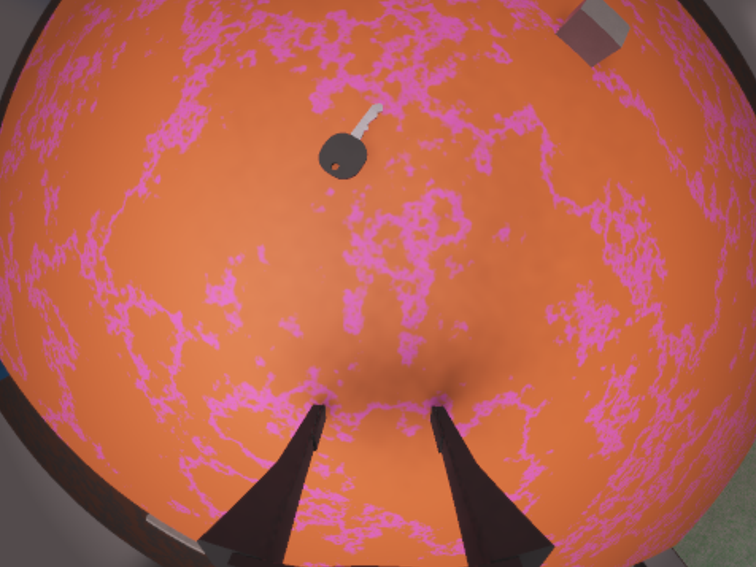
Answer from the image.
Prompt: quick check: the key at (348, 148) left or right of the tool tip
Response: left

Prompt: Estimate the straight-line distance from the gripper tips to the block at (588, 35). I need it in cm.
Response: roughly 27.4 cm

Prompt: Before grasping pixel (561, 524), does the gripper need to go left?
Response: no

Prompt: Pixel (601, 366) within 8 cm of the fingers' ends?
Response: no

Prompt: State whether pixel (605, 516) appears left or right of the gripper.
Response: right

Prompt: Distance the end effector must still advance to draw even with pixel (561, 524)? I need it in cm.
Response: roughly 0.9 cm

